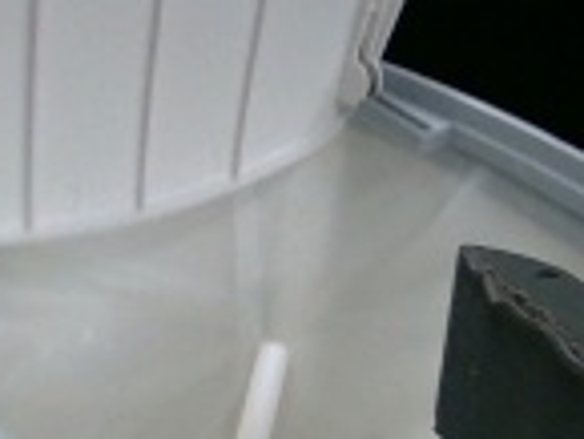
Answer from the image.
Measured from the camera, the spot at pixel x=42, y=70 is 18 cm away.
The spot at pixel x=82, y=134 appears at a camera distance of 20 cm.
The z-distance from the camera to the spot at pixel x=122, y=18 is 19 cm.
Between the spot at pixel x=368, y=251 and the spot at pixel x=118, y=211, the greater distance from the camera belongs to the spot at pixel x=368, y=251.
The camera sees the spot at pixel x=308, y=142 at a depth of 26 cm.
